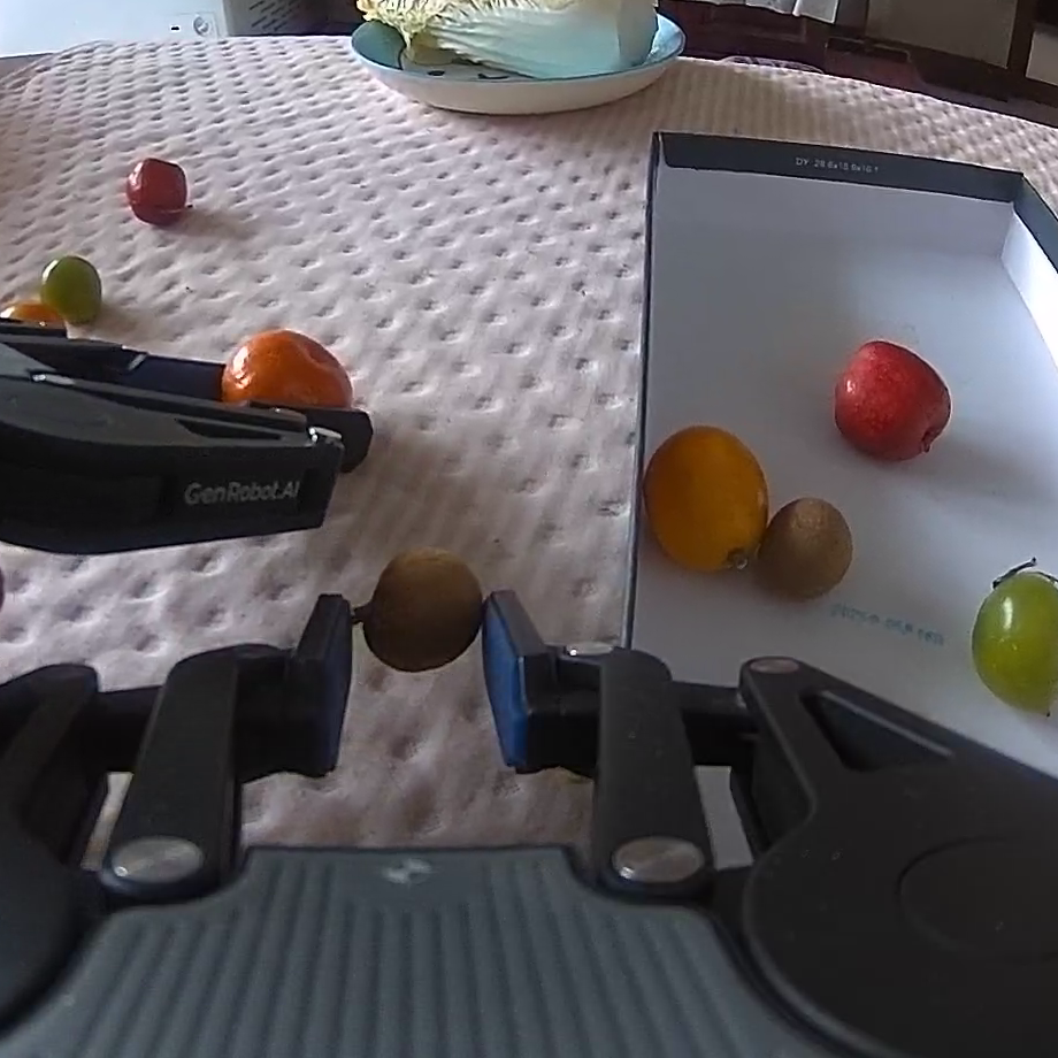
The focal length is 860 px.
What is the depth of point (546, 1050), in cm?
3.8
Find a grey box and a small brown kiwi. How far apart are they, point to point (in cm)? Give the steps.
Grey box: at (752, 293), depth ≈ 30.4 cm
Small brown kiwi: at (428, 610), depth ≈ 13.5 cm
Difference in the image plane ≈ 14.7 cm
Depth difference = 30.4 - 13.5 = 16.9 cm
Total distance = sqrt(difference in the image plane^2 + depth difference^2) = sqrt(14.7^2 + 16.9^2) = 22.4 cm
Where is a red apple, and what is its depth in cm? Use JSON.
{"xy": [891, 400], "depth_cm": 21.8}
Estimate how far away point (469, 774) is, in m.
0.180
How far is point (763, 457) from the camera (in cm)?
24.1
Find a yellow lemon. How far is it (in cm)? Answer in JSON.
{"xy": [705, 497], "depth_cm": 20.0}
